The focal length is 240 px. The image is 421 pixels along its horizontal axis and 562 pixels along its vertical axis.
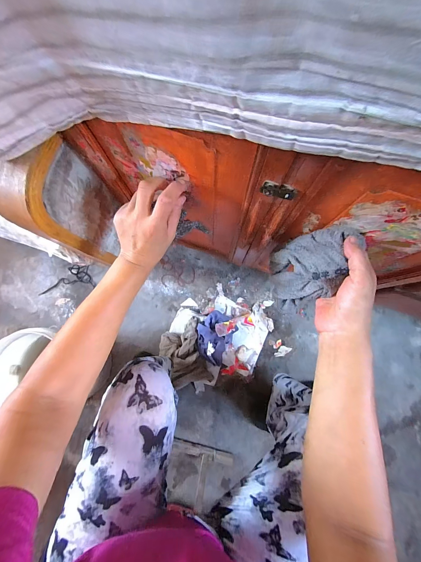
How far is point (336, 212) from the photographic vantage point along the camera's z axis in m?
0.299

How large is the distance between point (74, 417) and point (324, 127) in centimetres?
40.6

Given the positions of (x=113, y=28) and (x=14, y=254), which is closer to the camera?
(x=113, y=28)

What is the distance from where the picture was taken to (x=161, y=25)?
0.489ft

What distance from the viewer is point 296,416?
418 mm

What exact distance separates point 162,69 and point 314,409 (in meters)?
0.392

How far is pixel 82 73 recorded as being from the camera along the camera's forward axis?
0.213 m

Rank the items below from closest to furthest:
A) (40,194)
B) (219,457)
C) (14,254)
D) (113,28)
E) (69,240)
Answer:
(113,28), (40,194), (69,240), (219,457), (14,254)

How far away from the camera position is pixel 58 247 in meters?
0.570

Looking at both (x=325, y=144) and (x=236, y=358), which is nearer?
(x=325, y=144)

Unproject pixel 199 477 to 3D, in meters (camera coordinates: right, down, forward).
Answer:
(-0.034, 0.593, 0.720)

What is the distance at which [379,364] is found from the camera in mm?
806

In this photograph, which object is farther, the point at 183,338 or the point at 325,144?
the point at 183,338

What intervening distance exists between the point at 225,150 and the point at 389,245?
0.257 meters

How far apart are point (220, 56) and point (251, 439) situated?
895 mm

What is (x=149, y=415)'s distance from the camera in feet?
1.133

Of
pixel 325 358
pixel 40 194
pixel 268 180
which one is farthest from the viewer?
pixel 40 194

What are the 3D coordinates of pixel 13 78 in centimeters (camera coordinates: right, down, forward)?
(-18.4, -18.9, 22.3)

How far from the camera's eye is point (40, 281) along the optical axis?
2.855ft

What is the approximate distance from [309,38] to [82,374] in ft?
1.310

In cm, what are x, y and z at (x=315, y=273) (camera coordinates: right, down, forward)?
(14.2, -1.0, 32.1)

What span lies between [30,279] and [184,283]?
56.6 cm

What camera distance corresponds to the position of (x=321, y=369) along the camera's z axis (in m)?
0.313
